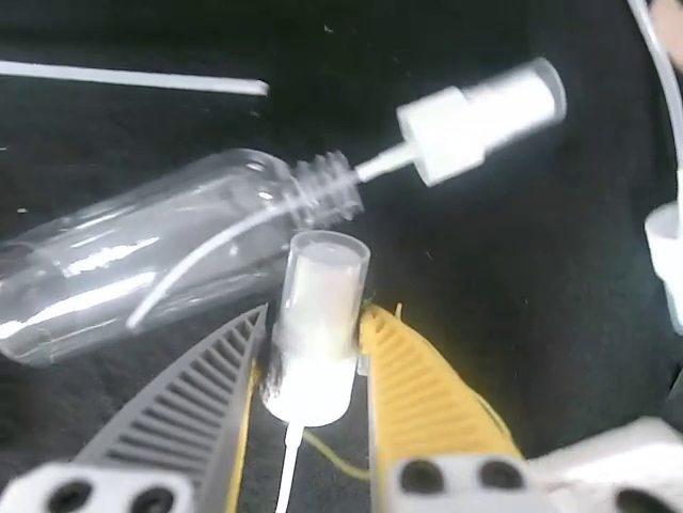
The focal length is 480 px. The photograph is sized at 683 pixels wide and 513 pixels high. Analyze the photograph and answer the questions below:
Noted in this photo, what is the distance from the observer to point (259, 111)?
0.504 feet

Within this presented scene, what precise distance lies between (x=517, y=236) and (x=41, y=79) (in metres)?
0.163

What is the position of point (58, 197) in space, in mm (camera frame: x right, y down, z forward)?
(-95, -18, 170)

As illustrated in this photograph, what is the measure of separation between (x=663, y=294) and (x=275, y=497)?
0.175 meters

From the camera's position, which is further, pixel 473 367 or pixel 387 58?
pixel 473 367

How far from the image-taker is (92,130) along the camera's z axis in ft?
0.525

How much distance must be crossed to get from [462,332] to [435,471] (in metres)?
0.106

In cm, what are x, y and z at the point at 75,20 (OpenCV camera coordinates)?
(-7.7, -6.9, 14.7)

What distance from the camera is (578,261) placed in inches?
6.53

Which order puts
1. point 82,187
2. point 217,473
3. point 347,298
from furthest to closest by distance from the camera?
point 82,187 → point 347,298 → point 217,473

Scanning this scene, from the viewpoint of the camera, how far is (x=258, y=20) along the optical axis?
14.4 centimetres

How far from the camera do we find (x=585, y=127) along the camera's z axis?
15.0 cm

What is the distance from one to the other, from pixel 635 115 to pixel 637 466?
13.0 centimetres

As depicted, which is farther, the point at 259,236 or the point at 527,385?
the point at 527,385

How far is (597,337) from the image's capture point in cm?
17.7

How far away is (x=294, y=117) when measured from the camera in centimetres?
15.4

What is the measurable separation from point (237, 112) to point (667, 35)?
127 mm

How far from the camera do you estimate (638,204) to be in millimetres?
157

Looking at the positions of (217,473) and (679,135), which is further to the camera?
(679,135)

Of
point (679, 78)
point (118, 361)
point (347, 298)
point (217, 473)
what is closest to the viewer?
point (217, 473)

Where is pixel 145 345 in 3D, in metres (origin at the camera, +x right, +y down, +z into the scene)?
(-0.072, 0.038, 0.191)

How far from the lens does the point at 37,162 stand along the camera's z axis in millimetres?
165

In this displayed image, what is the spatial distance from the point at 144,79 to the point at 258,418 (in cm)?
13.4
